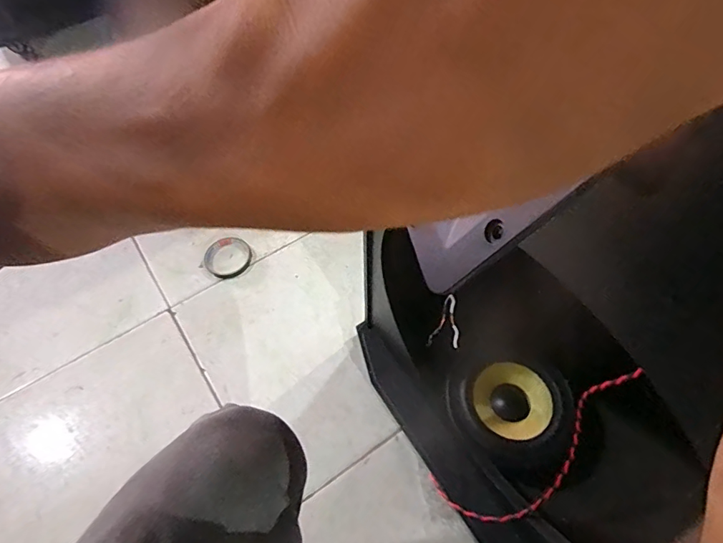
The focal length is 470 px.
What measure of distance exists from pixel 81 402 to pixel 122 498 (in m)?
0.461

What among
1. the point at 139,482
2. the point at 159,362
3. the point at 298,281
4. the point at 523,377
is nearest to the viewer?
the point at 139,482

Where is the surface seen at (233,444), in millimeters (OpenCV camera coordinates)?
(-91, 122, 332)

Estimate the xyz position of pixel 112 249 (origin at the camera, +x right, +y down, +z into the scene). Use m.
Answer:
(-0.436, -0.038, 0.823)

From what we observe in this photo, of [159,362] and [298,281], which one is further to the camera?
[298,281]

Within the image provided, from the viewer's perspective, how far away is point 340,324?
0.805 metres

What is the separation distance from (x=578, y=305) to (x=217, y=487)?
1.646 feet

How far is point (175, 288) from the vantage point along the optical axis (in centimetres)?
83.3

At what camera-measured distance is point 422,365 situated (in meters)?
0.695

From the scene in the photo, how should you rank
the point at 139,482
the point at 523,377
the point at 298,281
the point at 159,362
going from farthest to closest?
the point at 298,281, the point at 159,362, the point at 523,377, the point at 139,482

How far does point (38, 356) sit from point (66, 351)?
0.135 feet

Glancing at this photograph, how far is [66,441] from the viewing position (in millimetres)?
695

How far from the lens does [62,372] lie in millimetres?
759

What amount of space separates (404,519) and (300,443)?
34.2 cm

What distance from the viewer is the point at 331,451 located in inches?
27.53

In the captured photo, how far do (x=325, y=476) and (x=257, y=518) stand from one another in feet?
1.257

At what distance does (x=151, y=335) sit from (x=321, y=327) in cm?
28.7

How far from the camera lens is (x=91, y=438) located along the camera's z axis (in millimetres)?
698

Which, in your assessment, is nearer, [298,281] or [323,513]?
[323,513]

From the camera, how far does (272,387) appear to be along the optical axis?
2.462ft

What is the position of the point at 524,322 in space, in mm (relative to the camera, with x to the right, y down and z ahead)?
(226, 71, 652)

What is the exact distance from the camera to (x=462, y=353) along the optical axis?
67.6 cm

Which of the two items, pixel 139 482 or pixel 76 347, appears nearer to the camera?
pixel 139 482
